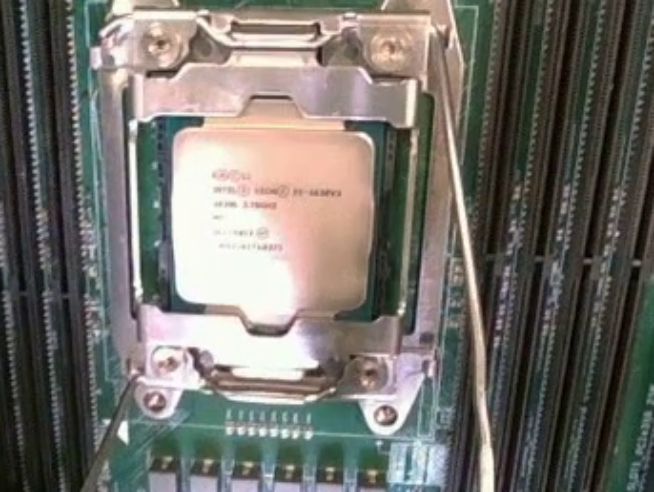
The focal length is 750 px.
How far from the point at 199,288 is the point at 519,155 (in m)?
0.073

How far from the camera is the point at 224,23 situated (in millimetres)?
154

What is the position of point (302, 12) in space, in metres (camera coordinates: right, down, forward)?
(-0.005, -0.046, 0.155)

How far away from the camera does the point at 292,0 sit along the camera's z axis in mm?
158

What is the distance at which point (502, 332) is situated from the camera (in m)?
0.169

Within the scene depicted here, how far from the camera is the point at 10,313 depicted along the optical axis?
0.567 ft

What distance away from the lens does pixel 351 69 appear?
15.3cm

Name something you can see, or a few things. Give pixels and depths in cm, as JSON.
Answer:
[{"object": "lowered cpu cover", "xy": [130, 199], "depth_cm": 16.4}]

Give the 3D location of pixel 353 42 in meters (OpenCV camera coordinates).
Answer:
(0.005, -0.040, 0.156)

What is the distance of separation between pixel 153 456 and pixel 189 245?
5.9cm

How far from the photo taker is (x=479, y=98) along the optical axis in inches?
6.31

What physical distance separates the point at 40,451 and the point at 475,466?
0.107 metres

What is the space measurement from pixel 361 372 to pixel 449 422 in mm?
26

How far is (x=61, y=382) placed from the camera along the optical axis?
0.581 feet

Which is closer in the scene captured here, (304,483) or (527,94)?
(527,94)

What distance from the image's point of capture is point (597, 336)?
17.1 cm
